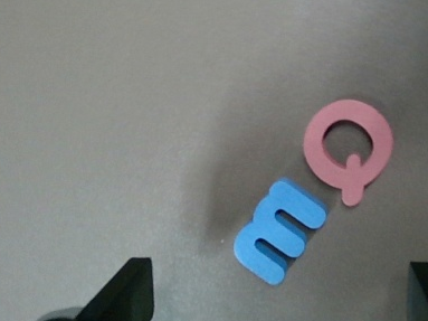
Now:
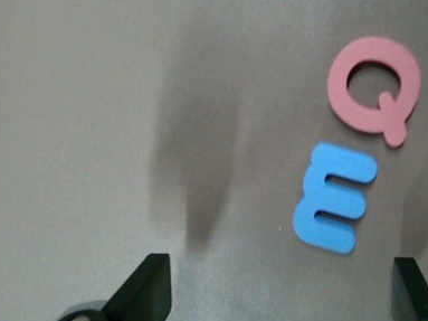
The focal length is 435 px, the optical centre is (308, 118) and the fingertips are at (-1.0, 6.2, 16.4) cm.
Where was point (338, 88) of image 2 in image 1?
[314, 137]
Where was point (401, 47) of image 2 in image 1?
[383, 119]
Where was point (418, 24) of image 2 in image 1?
[407, 102]
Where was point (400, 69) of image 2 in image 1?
[375, 139]
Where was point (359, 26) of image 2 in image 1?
[354, 86]
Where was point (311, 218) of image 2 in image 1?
[252, 243]
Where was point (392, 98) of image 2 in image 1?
[360, 162]
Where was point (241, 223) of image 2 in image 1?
[189, 223]
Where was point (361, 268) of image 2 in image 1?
[284, 301]
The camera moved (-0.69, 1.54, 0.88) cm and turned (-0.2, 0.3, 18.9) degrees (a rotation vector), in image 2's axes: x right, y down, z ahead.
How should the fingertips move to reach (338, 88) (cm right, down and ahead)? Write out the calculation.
Same point in image 1: (314, 137)
Lens distortion: small
Without the rotation = (314, 137) rotated by (0.2, -0.3, -18.9) degrees = (317, 133)
Disparity in y = 133 - 88 = 45 px
Pixels from centre = 133 - 118 = 15 px
Depth = (focal length * move down - pixels from centre * move ahead) / disparity = (435 * 1.54 - 15 * 0.88) / 45 = (669.9 - 13.2) / 45 = 656.7 / 45 = 14.6 cm
Right of the camera = (x - centre x) * depth / focal length = (338 - 308) * 14.6 / 435 = 1.0 cm
Down from the camera = (y - centre y) * depth / focal length = (88 - 118) * 14.6 / 435 = -1.0 cm
From the fingertips = (right, down, depth) - fingertips = (1.0, -1.0, 14.6) - (-1.0, 6.2, 16.4) = (2.0, -7.2, -1.8) cm
If I closed now, would that point be between the fingertips? no
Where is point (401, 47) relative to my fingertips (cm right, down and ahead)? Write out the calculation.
Same point in image 1: (383, 119)
Lens distortion: small
Without the rotation = (383, 119) rotated by (0.2, -0.3, -18.9) degrees = (377, 94)
Disparity in y = 94 - 47 = 47 px
Pixels from centre = 94 - 118 = -24 px
Depth = (focal length * move down - pixels from centre * move ahead) / disparity = (435 * 1.54 - (-24) * 0.88) / 47 = (669.9 - (-21.12)) / 47 = 691.02 / 47 = 14.7 cm
Right of the camera = (x - centre x) * depth / focal length = (401 - 308) * 14.7 / 435 = 3.1 cm
Down from the camera = (y - centre y) * depth / focal length = (47 - 118) * 14.7 / 435 = -2.4 cm
From the fingertips = (right, down, depth) - fingertips = (3.1, -2.4, 14.7) - (-1.0, 6.2, 16.4) = (4.1, -8.6, -1.7) cm
If I closed now, would that point be between the fingertips? no
